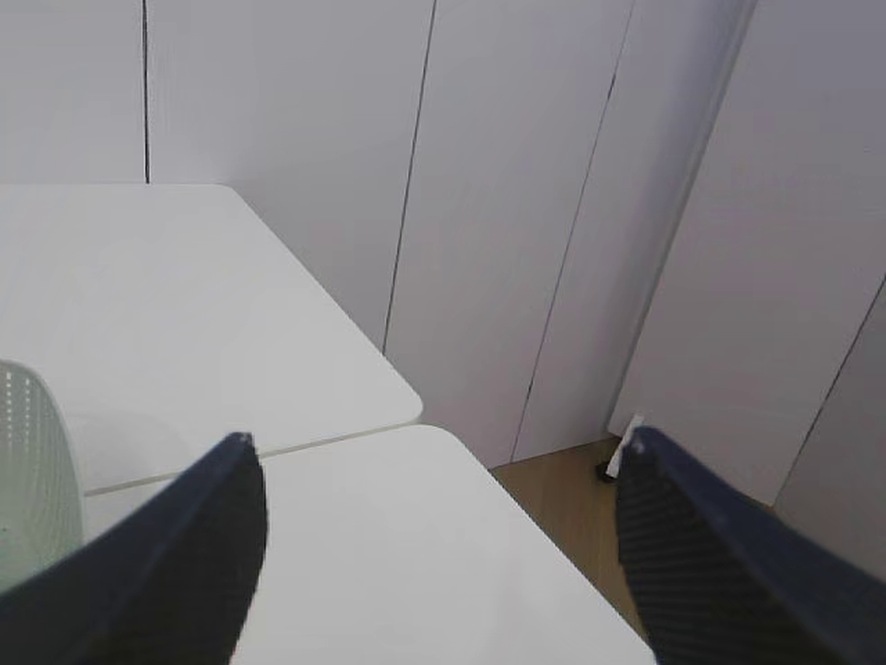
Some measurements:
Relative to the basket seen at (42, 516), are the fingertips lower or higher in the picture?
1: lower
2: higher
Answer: 2
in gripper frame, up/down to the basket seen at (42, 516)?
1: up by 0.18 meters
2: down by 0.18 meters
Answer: 2
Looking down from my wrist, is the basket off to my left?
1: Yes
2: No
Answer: 1
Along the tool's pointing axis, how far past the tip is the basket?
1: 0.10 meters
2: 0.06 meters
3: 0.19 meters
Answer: 3
